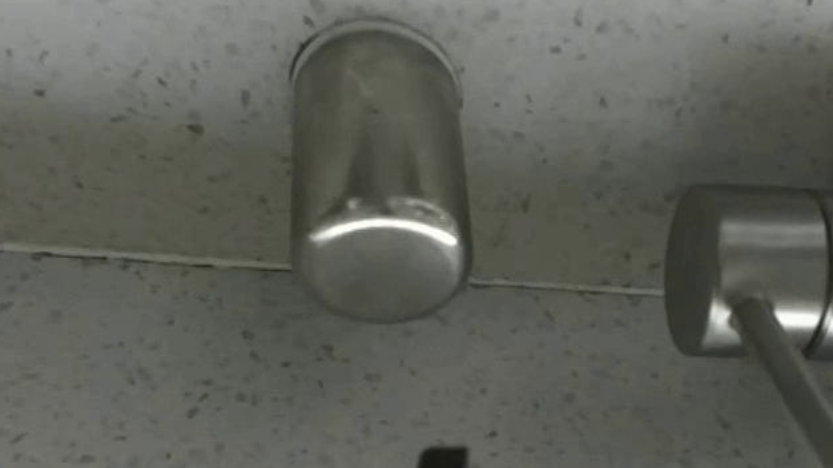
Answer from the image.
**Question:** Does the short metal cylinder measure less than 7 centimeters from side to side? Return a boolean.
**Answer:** true

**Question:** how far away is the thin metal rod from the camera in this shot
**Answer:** 19.6 centimeters

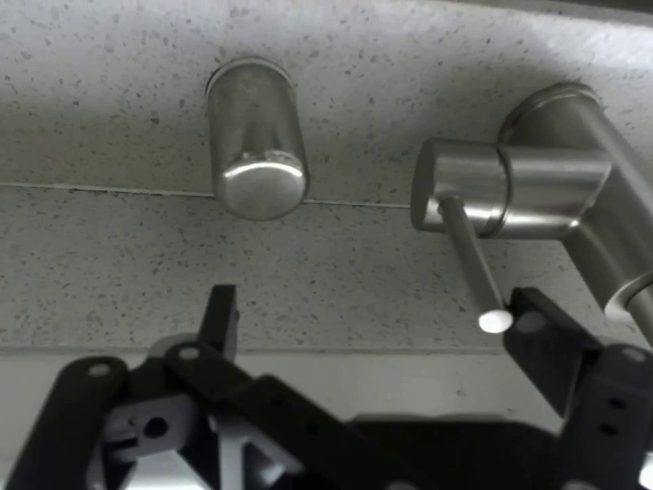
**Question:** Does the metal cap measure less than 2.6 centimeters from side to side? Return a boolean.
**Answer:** false

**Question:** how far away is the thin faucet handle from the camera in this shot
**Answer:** 18.8 centimeters

